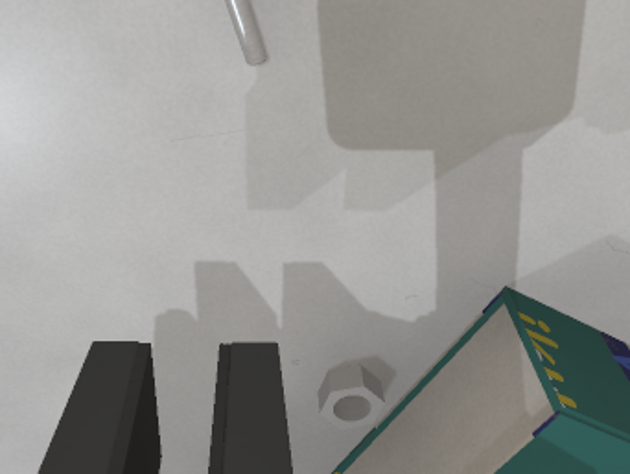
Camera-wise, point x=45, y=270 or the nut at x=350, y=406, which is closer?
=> point x=45, y=270
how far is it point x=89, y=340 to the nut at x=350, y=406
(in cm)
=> 6.1 centimetres
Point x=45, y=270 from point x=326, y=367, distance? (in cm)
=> 6.5 centimetres
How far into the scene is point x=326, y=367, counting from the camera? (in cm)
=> 15.5 centimetres
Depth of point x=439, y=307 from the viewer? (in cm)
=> 14.7 centimetres
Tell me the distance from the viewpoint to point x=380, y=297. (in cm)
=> 14.4 centimetres
